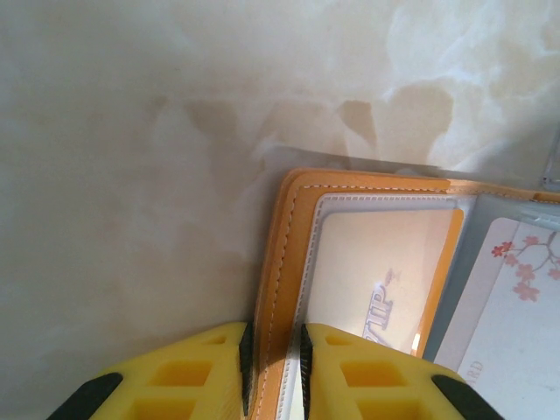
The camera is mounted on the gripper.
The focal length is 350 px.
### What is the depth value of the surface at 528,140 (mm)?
Looks like 122 mm.

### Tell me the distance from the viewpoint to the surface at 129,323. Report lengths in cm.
Looks like 7.6 cm.

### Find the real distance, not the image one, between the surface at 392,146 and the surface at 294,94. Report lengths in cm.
Roughly 3.4 cm in a straight line.

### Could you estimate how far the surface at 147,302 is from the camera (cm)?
It's 7.6 cm away.

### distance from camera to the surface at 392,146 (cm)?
I'd estimate 9.3 cm.

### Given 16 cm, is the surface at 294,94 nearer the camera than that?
yes

